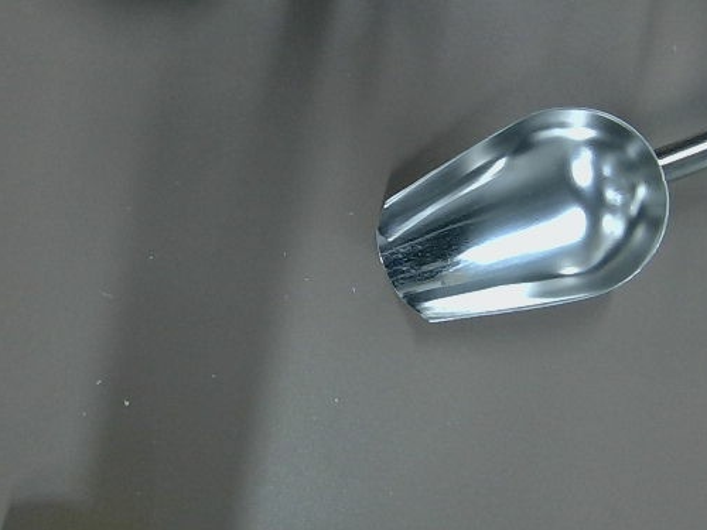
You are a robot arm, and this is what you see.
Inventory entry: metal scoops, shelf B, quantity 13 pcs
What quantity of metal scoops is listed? 13 pcs
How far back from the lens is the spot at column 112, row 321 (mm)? 372
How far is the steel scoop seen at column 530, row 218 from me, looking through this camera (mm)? 346
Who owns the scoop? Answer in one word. Unknown
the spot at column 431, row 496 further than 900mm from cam No
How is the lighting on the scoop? Bright light makes strong white reflections on the shiny metal.
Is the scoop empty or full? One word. Empty
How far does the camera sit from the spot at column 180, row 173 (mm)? 365
